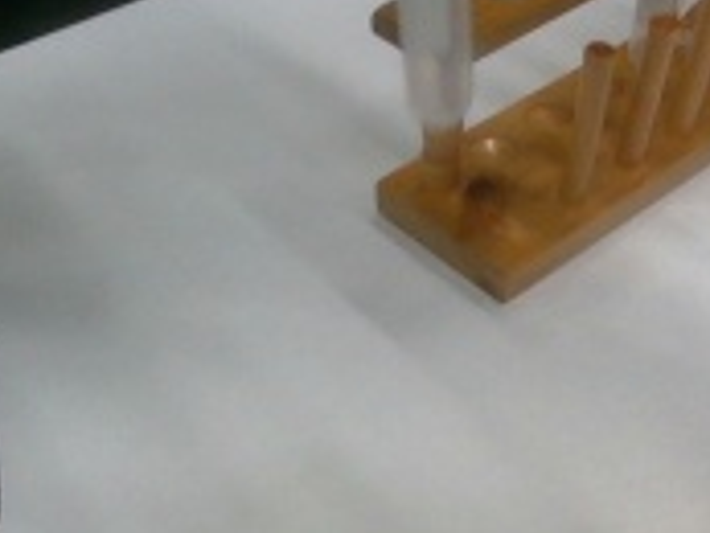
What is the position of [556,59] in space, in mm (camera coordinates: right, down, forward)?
(92, -95, 420)

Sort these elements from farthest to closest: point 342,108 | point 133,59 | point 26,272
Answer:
1. point 133,59
2. point 342,108
3. point 26,272

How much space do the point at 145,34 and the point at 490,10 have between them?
0.757 ft

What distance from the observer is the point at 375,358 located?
11.52 inches

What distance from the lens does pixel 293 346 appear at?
298 millimetres

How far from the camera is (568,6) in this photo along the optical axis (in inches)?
11.48

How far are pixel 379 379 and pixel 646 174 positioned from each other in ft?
0.42

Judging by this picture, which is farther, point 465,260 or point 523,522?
point 465,260

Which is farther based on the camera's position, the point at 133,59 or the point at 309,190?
the point at 133,59

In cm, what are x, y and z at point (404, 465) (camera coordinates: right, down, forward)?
(1.4, 5.9, 26.2)

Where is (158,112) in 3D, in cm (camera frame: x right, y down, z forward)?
(-8.9, -6.9, 40.4)

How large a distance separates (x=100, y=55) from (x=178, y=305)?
18.7 cm

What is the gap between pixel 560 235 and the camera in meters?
0.31

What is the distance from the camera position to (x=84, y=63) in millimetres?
438

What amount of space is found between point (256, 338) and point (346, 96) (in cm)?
14.7

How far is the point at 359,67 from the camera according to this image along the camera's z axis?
1.381ft

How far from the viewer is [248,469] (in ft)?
0.86

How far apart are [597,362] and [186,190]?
175 millimetres

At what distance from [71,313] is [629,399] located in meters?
0.19

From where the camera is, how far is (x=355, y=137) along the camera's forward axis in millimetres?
382

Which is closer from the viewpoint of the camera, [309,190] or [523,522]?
[523,522]

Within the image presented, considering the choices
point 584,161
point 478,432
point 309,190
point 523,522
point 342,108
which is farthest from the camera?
point 342,108

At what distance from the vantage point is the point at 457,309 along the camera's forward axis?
1.009 feet
